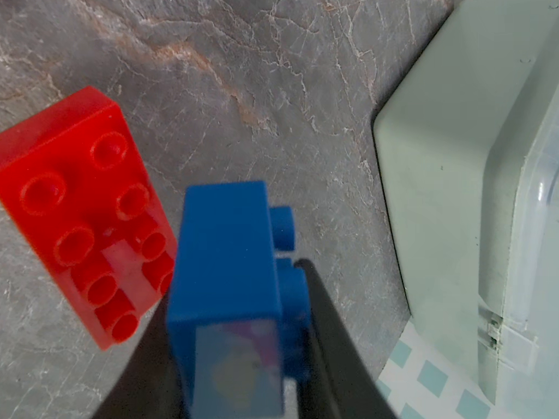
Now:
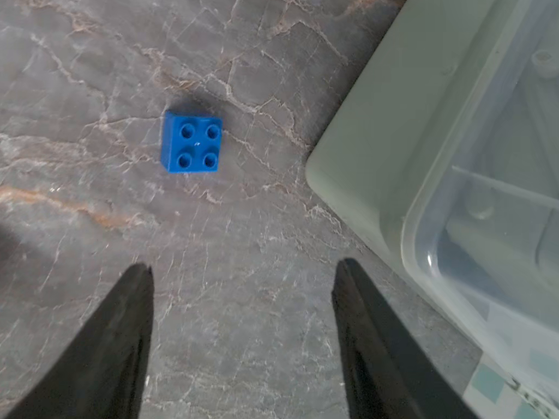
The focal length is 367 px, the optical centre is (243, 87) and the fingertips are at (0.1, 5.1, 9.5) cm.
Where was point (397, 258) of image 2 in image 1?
[510, 190]
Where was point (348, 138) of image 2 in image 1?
[423, 102]
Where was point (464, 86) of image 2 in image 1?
[556, 71]
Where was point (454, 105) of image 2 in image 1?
[550, 83]
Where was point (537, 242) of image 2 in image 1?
out of view
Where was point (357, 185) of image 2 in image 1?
[446, 136]
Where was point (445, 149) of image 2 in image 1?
[552, 110]
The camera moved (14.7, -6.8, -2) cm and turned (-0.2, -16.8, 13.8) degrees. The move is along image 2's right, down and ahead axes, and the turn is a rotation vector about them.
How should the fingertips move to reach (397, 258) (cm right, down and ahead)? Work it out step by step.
Match in image 1: (510, 190)
Lens distortion: small
Corrected for the turn = (510, 190) rotated by (0.2, 16.8, -13.8) degrees = (753, 119)
Parallax in x = 753 − 397 = 356 px
Pixels from centre = 753 − 243 = 510 px
Depth = (focal length × move right − pixels from centre × move ahead) / parallax = (367 × 14.7 − 510 × (-2)) / 356 = (5394.9 − (-1020)) / 356 = 6414.9 / 356 = 18.0 cm
Right of the camera ≈ 7.6 cm
Down from the camera ≈ 7.9 cm
Offset = (right, down, depth) − fingertips = (7.6, 7.9, 18.0) − (0.1, 5.1, 9.5) = (7.5, 2.8, 8.5) cm
Is that point where the fingertips would close? no
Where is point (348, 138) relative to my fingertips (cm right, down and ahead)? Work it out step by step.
Match in image 1: (423, 102)
Lens distortion: small
Corrected for the turn = (423, 102) rotated by (0.2, 16.8, -13.8) degrees = (581, 36)
Parallax in x = 581 − 348 = 233 px
Pixels from centre = 581 − 243 = 338 px
Depth = (focal length × move right − pixels from centre × move ahead) / parallax = (367 × 14.7 − 338 × (-2)) / 233 = (5394.9 − (-676)) / 233 = 6070.9 / 233 = 26.1 cm
Right of the camera ≈ 7.5 cm
Down from the camera ≈ 3.4 cm
Offset = (right, down, depth) − fingertips = (7.5, 3.4, 26.1) − (0.1, 5.1, 9.5) = (7.4, -1.7, 16.6) cm
Is that point where the fingertips would close? no
